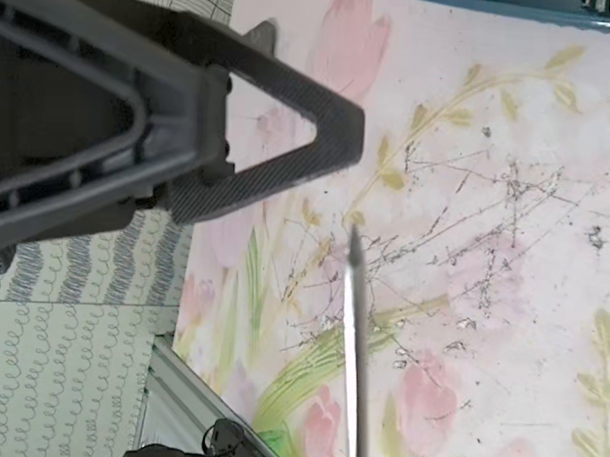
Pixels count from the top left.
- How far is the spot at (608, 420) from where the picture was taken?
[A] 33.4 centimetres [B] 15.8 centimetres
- A
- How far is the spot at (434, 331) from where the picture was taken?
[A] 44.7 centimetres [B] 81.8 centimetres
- A
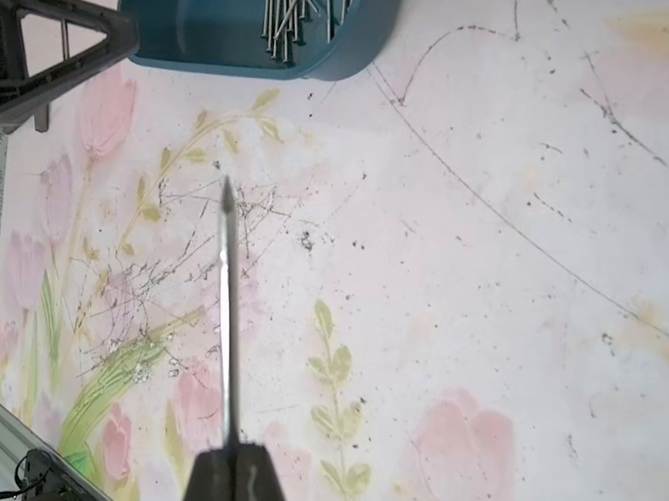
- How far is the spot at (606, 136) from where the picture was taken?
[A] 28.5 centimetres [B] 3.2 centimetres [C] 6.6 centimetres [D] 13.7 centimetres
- A
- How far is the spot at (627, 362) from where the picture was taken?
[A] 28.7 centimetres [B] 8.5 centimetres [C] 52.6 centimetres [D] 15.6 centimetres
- A
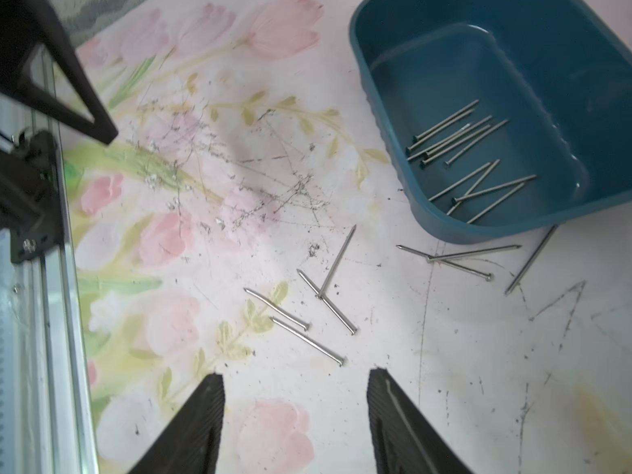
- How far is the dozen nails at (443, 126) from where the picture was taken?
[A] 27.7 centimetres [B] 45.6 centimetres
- A
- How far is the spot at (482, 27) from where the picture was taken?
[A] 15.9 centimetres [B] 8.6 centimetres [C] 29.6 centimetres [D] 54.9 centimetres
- C
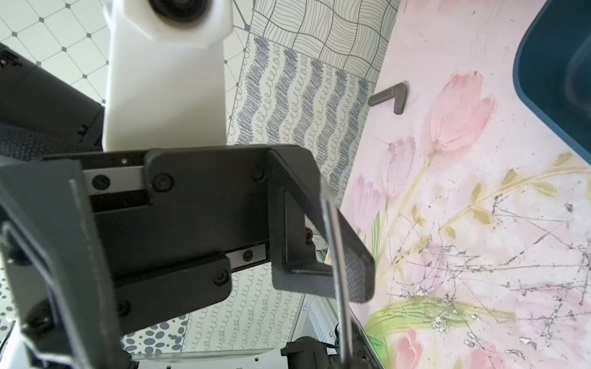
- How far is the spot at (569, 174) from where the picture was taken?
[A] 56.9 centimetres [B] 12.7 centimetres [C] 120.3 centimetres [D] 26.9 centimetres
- D
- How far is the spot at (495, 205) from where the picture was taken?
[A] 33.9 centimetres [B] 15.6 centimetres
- A
